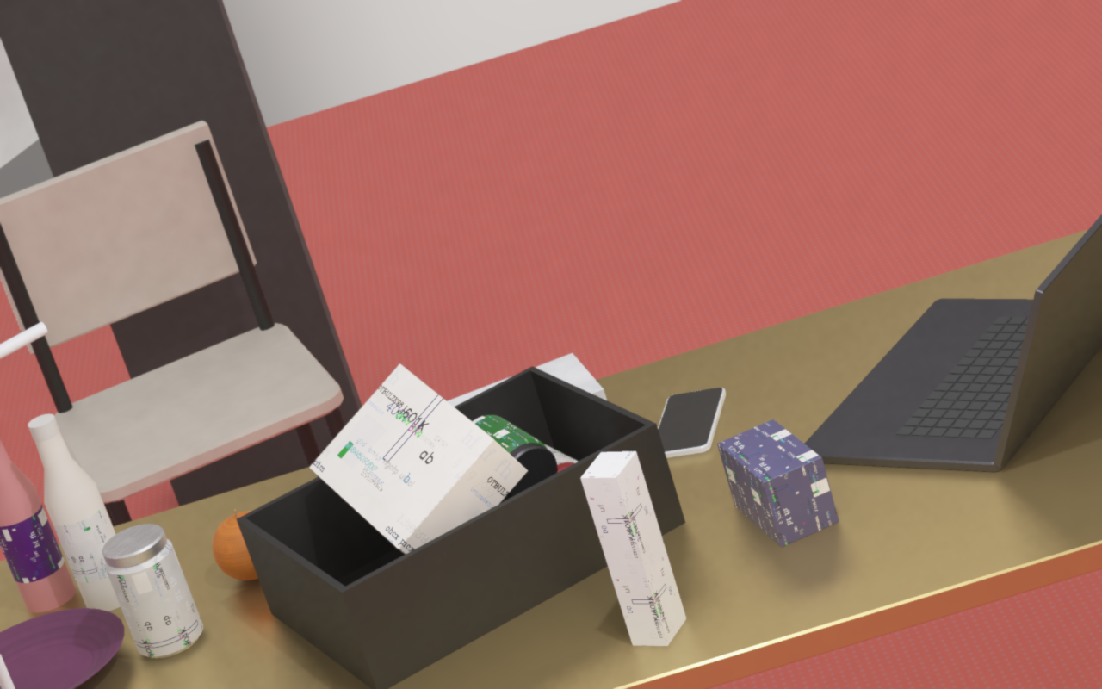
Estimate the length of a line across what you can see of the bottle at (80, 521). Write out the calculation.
Real size ≈ 23.8 cm
Edge pixels: (39, 416), (115, 608)
Size in pixels = √((115 − 39)² + (608 − 416)²) = 206 px
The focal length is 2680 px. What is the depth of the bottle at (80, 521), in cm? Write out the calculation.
Depth = focal length × real size ÷ size in pixels = 2680 × 23.8 ÷ 206 = 309.6 cm
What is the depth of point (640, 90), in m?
6.75
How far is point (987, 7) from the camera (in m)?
6.59
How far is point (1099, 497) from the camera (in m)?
2.62
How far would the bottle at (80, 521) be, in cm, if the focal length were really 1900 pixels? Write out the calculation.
Depth = focal length × real size ÷ size in pixels = 1900 × 23.8 ÷ 206 = 219.5 cm
